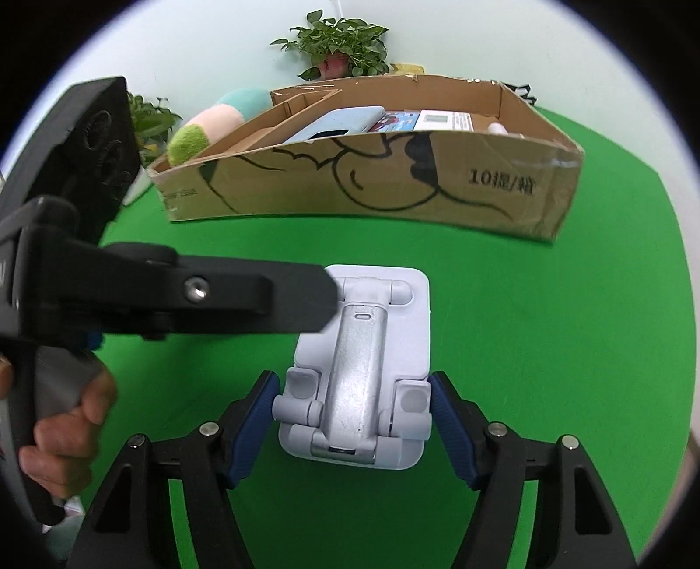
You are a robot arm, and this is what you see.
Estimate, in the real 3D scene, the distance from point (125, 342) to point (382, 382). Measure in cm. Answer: 21.8 centimeters
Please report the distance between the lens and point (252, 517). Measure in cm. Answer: 9.0 centimeters
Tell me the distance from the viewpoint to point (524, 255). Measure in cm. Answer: 15.6 centimeters
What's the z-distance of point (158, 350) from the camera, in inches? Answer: 6.2 inches
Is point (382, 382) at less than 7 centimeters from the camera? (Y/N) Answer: N
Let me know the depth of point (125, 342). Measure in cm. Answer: 16.9 centimeters
